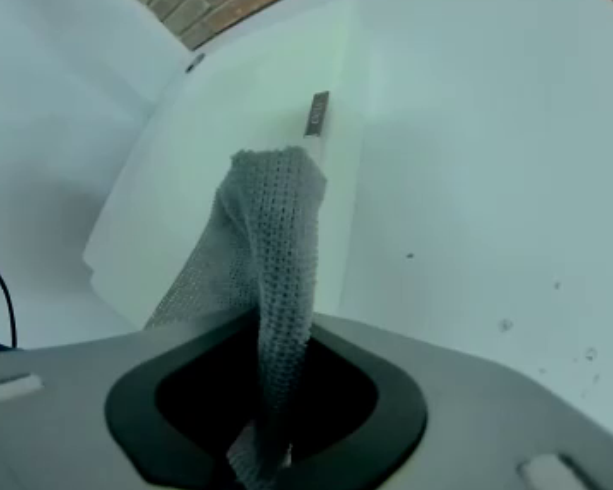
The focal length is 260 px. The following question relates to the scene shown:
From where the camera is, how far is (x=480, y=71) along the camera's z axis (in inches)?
6.13

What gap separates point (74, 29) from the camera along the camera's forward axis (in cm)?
30.9

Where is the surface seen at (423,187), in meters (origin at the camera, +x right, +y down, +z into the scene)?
(0.078, -0.035, 0.161)

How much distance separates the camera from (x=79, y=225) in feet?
1.483

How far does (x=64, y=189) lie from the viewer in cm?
40.8

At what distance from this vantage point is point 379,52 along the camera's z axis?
0.214m

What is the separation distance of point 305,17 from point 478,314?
0.286 meters

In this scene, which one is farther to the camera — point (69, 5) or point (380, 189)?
point (69, 5)

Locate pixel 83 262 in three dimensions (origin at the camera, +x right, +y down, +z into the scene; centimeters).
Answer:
(-50.2, 6.5, 47.5)

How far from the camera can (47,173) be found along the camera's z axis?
14.63 inches

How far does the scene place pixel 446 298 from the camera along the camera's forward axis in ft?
0.456

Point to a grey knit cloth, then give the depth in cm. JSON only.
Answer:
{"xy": [271, 242], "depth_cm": 8.2}

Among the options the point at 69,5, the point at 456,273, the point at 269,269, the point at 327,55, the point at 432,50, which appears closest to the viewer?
the point at 269,269

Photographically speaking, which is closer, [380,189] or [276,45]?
[380,189]

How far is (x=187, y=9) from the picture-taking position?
1.355 feet

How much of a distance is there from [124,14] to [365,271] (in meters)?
0.771

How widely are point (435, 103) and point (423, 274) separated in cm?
12.9

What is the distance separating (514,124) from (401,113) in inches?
3.31
